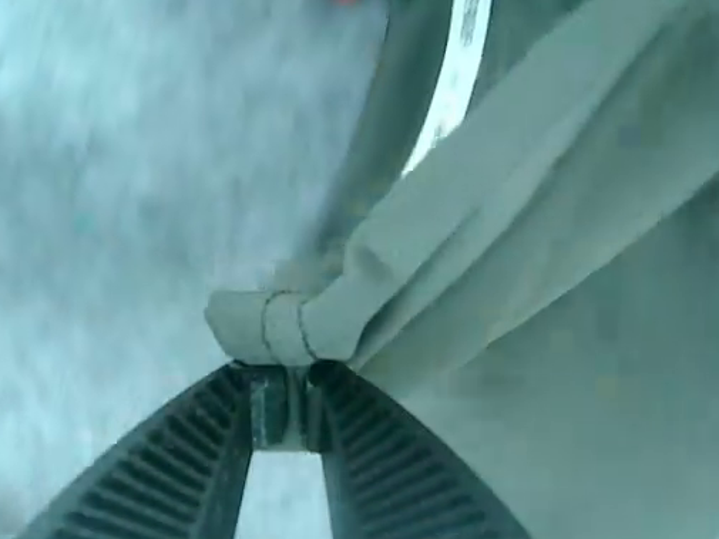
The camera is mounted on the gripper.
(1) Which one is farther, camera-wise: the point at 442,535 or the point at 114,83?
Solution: point at 114,83
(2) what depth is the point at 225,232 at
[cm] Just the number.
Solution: 19.4
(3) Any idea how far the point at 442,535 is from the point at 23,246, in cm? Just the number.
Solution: 16.2
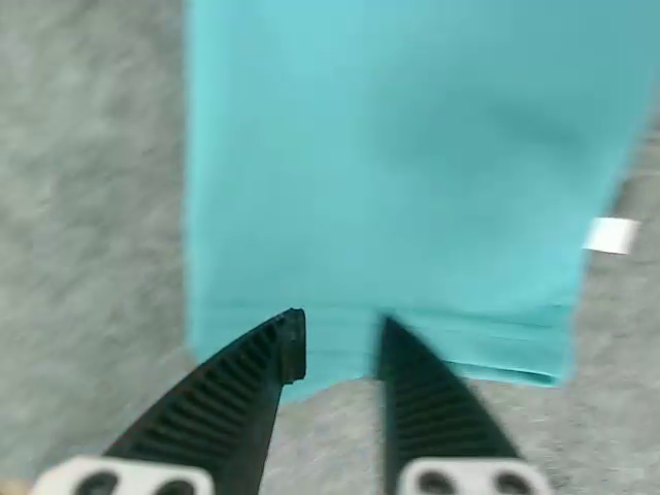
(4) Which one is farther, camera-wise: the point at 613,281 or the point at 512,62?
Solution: point at 613,281
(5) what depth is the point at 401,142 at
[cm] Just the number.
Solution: 17.4
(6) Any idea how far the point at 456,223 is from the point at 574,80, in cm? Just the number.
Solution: 6.5
